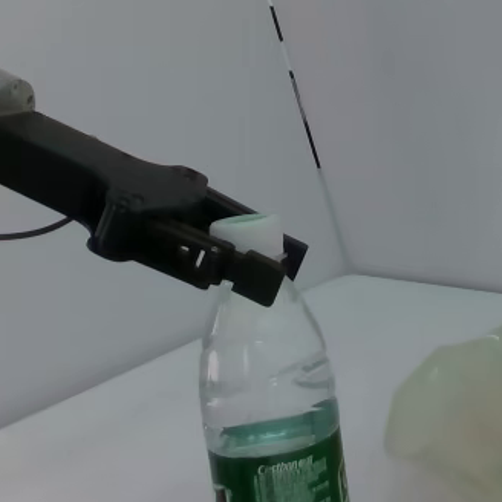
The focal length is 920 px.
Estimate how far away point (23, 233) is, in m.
0.881
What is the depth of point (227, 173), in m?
0.993
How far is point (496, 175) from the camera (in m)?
0.798
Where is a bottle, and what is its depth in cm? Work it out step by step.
Pixel: (270, 404)
Edges: (203, 406), (333, 390)
Span in pixels = sqrt((333 - 203)^2 + (406 - 390)^2) = 131 px
Physical span: about 5.5 cm
Distance = focal length * physical span / span in pixels = 920 * 5.5 / 131 = 38.6 cm
